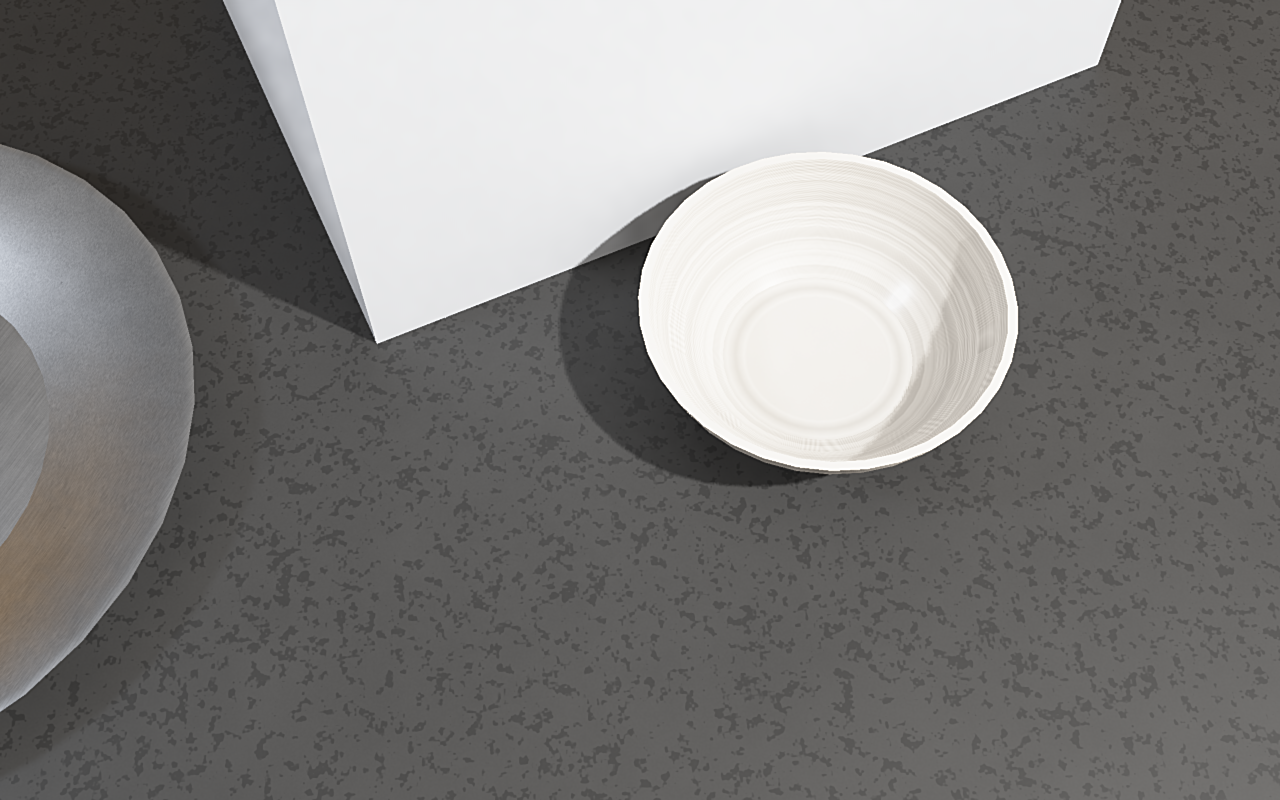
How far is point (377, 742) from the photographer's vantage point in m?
0.48

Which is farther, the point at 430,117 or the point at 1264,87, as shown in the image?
the point at 1264,87

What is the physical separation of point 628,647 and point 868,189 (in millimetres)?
180

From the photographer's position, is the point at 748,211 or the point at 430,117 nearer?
the point at 430,117

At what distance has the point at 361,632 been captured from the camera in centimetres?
49.5

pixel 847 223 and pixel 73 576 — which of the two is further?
pixel 847 223

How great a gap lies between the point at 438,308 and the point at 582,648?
0.441 feet

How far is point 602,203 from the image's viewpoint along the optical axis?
21.17 inches

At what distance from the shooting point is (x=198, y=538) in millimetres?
511

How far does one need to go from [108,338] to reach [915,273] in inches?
11.05

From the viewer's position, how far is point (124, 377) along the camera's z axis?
0.53 m

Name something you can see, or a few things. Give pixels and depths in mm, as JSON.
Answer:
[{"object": "bowl", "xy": [828, 312], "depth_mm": 548}]

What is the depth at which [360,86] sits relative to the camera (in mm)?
439

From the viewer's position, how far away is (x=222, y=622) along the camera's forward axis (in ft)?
1.63

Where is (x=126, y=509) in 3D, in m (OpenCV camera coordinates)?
(-0.165, 0.035, 0.498)

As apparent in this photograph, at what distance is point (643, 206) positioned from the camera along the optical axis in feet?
1.80

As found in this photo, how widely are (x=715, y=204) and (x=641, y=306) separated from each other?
5.3cm

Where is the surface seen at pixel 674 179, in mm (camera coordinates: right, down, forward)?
(12, -77, 545)
